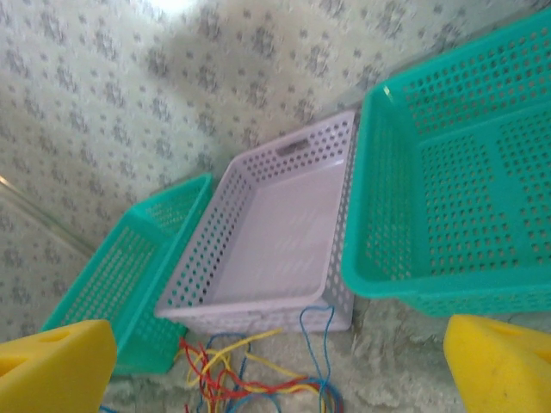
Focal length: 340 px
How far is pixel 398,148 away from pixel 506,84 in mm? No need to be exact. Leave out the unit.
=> 151
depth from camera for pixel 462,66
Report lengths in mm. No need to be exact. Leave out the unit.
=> 431
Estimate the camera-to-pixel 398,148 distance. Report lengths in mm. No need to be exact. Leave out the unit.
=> 460
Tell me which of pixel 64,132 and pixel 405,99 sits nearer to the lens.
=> pixel 405,99
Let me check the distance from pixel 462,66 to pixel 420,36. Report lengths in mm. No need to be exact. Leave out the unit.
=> 85
